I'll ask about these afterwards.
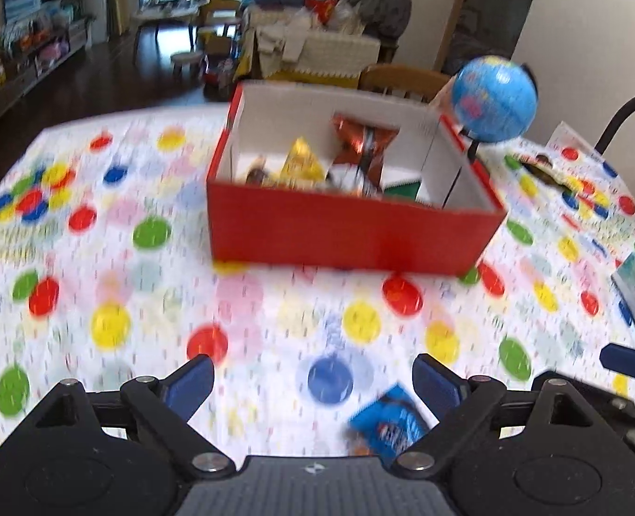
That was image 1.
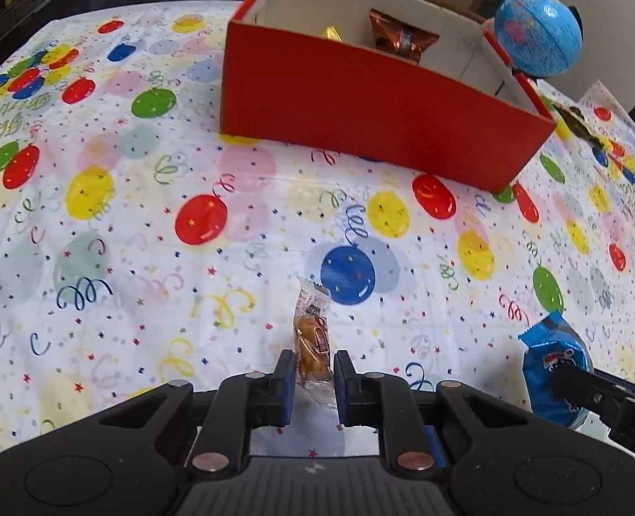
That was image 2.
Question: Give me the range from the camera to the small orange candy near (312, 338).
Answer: 154 millimeters

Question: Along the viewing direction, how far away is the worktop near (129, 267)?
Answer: 207 millimeters

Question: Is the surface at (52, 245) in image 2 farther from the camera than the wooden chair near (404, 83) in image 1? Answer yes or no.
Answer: No

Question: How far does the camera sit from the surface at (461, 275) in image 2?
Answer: 264 millimeters

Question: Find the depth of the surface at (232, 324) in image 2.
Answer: 205 millimeters

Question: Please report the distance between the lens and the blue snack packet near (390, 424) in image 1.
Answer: 235 millimeters

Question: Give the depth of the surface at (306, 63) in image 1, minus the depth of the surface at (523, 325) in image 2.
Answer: 1542 millimeters

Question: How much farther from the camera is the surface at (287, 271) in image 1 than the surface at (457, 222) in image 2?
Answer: 60 millimeters

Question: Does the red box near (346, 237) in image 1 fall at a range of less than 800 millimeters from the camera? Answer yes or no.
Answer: Yes

